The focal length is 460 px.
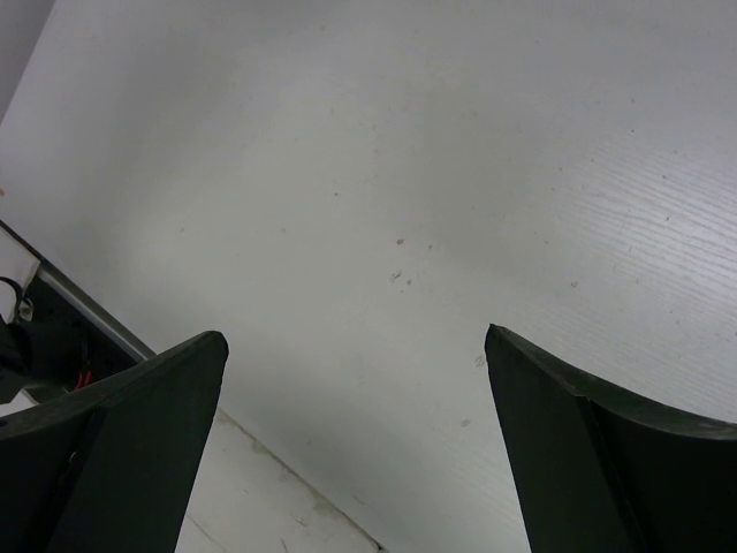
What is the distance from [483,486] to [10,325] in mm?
432

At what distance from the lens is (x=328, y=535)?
0.355 m

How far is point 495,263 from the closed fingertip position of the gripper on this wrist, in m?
0.206

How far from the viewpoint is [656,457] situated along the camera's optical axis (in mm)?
60

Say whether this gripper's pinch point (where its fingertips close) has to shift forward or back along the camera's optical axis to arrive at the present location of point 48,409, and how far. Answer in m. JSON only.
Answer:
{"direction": "back", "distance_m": 0.065}

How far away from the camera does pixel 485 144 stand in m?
0.339

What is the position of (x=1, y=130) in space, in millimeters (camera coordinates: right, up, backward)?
(-451, 182, -550)

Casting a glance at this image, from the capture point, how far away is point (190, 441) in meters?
0.120

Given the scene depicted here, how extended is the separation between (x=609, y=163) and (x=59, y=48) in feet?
1.969

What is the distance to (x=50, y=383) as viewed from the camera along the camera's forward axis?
0.433 metres

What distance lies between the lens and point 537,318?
12.44 inches

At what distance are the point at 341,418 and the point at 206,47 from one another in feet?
1.233

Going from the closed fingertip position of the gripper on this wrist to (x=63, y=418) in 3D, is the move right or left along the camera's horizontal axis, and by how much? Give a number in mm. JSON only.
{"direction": "left", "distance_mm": 47}

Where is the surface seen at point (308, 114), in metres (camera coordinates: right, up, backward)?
(-0.055, 0.144, -0.396)

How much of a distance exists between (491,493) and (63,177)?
1.755 ft

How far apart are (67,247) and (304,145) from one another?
301 mm

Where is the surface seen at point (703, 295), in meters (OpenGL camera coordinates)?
(0.209, -0.010, -0.282)

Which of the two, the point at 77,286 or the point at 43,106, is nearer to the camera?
the point at 77,286

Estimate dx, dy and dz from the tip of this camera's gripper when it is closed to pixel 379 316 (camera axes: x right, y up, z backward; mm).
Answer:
(12, -9, -208)

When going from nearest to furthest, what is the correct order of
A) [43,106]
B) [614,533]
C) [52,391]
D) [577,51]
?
[614,533]
[577,51]
[52,391]
[43,106]

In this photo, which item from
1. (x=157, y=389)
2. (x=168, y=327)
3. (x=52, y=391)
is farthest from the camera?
(x=52, y=391)

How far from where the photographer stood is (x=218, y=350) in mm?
142

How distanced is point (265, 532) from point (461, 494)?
170mm

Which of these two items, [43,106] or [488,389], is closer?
[488,389]

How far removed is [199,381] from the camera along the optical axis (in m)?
0.126

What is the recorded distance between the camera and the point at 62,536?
7.2 centimetres
